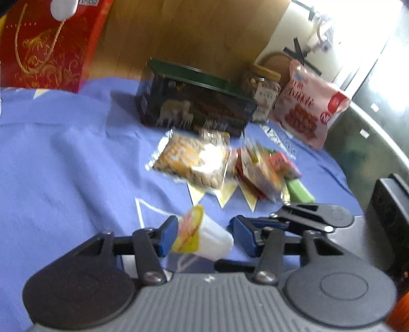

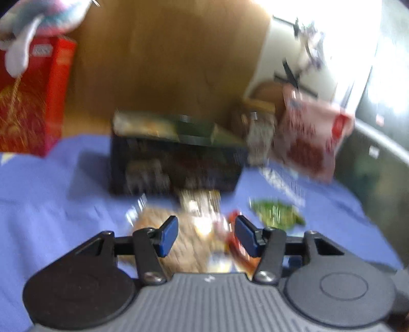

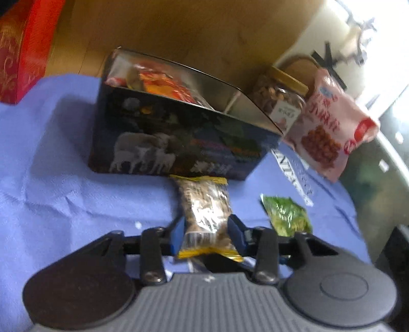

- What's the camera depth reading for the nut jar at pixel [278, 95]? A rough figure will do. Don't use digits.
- twelve inches
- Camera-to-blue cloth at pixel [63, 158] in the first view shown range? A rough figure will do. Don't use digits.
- six inches
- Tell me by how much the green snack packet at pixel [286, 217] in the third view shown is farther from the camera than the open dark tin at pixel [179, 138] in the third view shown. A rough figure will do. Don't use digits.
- three inches
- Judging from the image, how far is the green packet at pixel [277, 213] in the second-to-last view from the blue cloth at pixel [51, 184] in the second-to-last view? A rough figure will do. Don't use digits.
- thirteen inches
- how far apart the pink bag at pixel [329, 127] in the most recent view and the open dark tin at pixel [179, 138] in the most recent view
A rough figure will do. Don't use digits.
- sixteen inches
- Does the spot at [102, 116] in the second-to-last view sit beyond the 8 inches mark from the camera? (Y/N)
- Y
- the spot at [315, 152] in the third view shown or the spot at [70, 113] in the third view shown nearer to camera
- the spot at [70, 113] in the third view shown
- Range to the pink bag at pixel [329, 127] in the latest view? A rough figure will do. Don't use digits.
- fifteen inches
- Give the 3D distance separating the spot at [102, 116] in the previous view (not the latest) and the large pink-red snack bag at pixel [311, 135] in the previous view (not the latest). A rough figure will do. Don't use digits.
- twenty-one inches
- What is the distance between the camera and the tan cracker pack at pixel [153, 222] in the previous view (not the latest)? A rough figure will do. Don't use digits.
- seven inches
